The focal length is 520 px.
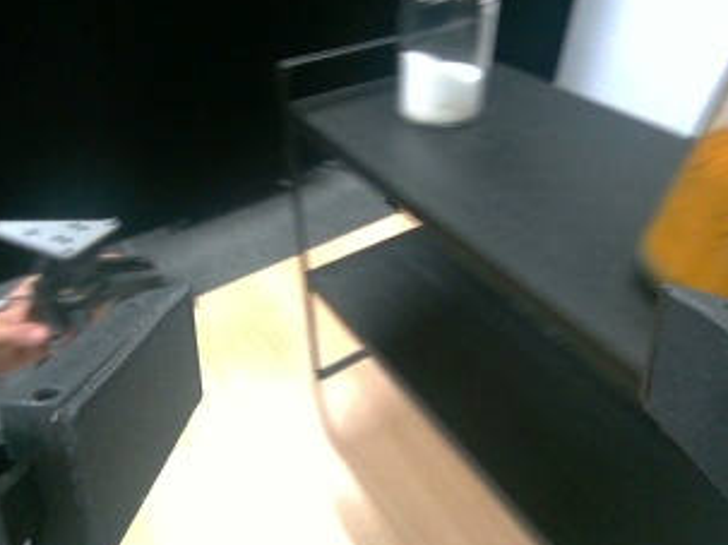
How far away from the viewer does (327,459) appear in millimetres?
583

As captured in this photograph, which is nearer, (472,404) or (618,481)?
(618,481)

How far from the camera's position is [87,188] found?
0.98 m

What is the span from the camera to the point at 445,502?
0.54m

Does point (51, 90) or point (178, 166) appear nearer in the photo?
point (51, 90)

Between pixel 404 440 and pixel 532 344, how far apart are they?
0.22m

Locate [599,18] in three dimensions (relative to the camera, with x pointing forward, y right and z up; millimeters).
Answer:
(1142, 521, 564)

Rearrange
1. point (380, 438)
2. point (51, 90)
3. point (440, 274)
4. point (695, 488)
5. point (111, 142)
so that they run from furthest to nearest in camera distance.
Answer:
point (111, 142) → point (51, 90) → point (380, 438) → point (440, 274) → point (695, 488)

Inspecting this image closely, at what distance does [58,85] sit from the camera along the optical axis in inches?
34.33

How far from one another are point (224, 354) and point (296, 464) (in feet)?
0.66

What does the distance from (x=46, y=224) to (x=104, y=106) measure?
422 millimetres

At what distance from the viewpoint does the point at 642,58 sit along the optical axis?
1.11m

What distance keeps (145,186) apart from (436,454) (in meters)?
0.78

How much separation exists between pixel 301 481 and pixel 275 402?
11.3 cm

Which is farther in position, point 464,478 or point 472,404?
point 464,478

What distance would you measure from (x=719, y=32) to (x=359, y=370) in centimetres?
96.4

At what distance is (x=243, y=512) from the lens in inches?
21.28

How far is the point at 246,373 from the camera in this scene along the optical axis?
682 mm

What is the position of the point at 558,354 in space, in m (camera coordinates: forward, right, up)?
(0.439, 0.165, -0.069)

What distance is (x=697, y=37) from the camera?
3.339ft

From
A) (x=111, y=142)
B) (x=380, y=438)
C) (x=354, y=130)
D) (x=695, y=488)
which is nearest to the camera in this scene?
(x=695, y=488)

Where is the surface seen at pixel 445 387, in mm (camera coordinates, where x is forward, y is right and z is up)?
(420, 66, -93)

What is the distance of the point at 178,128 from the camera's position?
1.00 metres
